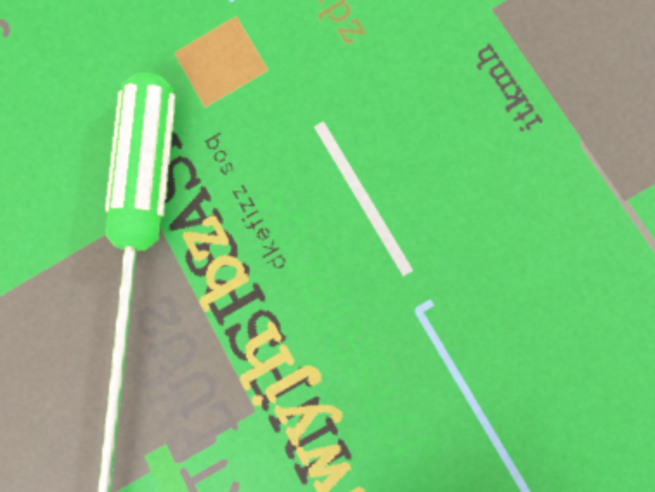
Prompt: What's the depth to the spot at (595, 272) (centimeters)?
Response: About 22.1 centimeters

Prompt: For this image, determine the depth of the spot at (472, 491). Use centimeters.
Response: About 21.4 centimeters

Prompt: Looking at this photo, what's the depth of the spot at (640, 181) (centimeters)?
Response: About 22.4 centimeters

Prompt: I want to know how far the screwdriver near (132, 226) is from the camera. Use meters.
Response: About 0.223 meters

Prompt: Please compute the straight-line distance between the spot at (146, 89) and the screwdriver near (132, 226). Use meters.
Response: About 0.040 meters

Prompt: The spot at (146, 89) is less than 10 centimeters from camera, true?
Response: No

